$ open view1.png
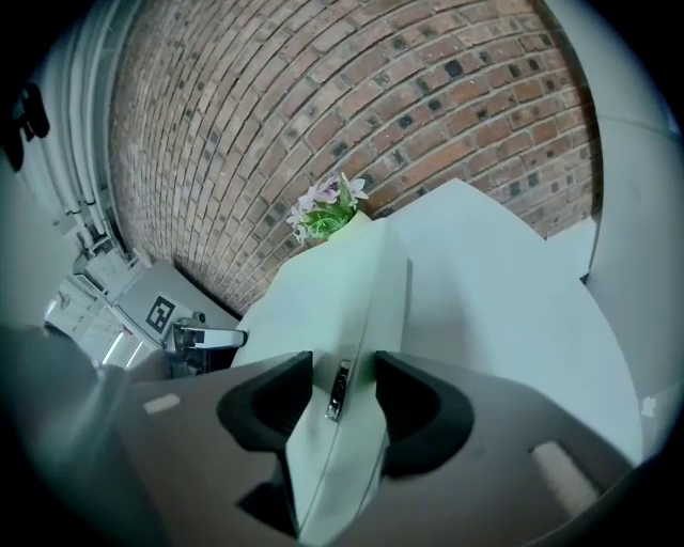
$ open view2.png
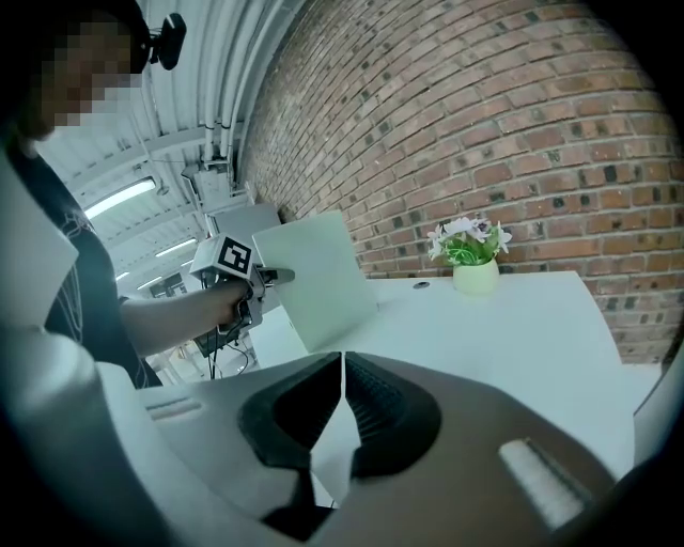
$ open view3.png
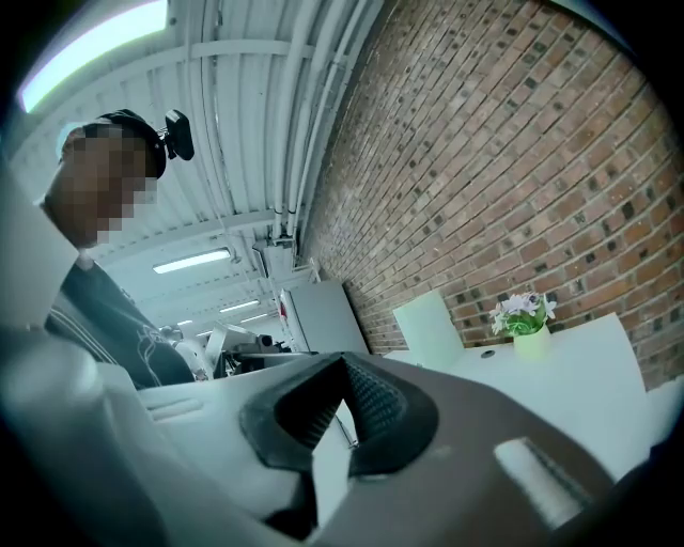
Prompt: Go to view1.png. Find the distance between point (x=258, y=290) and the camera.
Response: about 89.4 centimetres

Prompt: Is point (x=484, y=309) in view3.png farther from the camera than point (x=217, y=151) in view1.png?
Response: yes

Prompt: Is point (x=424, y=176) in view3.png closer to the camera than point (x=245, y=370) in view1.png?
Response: no

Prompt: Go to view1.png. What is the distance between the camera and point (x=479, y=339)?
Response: about 11.4 centimetres

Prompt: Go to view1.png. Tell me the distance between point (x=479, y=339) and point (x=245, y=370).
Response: about 18.2 centimetres

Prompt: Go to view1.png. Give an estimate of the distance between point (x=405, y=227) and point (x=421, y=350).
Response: about 26.5 centimetres

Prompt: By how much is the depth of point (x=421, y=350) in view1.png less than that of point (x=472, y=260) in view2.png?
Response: 18.8 centimetres

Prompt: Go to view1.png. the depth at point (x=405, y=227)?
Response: about 33.4 centimetres

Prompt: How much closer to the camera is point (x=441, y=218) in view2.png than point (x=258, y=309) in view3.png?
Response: 361.6 centimetres

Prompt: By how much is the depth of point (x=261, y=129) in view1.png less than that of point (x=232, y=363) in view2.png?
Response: 166.6 centimetres

